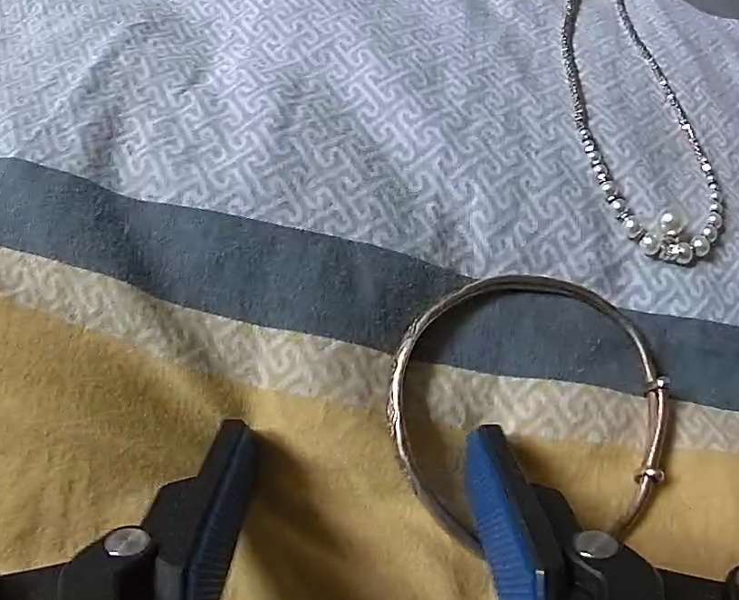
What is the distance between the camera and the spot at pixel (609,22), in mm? I'd say 188 millimeters.
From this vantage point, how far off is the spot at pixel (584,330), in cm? Depth: 12.5 centimeters.
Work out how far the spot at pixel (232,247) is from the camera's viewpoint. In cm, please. The depth is 12.4 centimeters.
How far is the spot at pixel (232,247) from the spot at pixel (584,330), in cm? That's roughly 8.4 centimeters.
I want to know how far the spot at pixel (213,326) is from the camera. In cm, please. The camera is 11.5 centimeters from the spot at pixel (213,326).
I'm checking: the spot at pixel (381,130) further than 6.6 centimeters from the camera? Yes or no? Yes.
